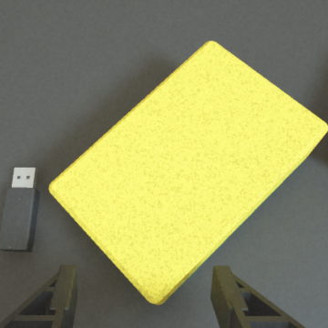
Is the sponge @ (186, 168) positioned less than 1 in from the arm's fingertips? Reply YES or NO. -> NO
